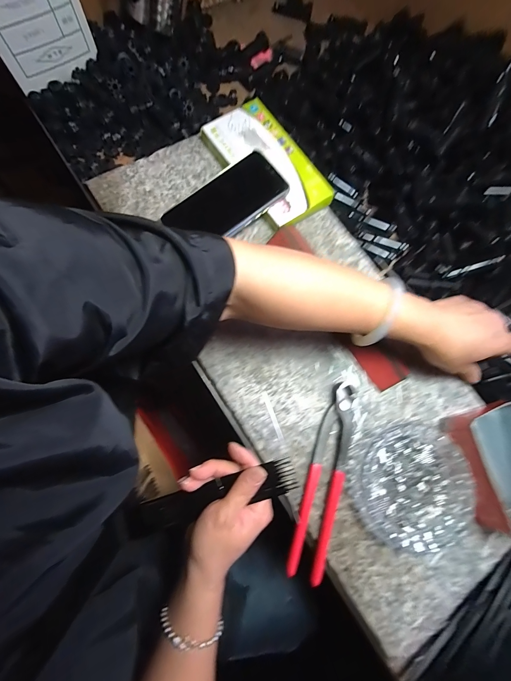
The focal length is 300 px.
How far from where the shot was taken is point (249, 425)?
1.085ft

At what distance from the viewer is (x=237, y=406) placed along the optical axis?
333 mm

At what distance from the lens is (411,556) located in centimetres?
31.5

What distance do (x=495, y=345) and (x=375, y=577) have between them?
0.872ft

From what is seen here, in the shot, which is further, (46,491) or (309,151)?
(309,151)

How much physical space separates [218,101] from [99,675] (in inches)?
26.15

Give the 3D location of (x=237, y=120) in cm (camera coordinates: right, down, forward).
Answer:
(-2.4, -29.5, 39.9)

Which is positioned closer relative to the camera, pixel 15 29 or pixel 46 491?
pixel 46 491

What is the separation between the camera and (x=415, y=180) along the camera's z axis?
1.312ft

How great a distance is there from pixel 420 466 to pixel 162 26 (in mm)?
669

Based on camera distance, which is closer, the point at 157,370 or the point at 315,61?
the point at 157,370

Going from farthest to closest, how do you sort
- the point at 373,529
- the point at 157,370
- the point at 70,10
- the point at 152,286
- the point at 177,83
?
the point at 177,83 > the point at 70,10 > the point at 373,529 > the point at 157,370 > the point at 152,286

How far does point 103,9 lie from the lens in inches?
16.84

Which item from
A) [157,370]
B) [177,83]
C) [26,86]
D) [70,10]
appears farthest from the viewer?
[177,83]

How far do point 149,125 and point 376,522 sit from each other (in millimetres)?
578

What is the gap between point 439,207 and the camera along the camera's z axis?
40.1cm

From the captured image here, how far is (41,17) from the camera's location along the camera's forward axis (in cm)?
34.3

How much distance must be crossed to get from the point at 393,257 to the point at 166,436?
1.775 feet

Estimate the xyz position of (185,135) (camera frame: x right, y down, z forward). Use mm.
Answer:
(-97, -286, 415)

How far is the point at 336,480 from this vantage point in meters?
0.322

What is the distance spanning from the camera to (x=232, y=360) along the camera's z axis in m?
0.348

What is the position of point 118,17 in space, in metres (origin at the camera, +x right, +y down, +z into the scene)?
(-0.203, -0.479, 0.442)

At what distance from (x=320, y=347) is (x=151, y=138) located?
37.8 cm
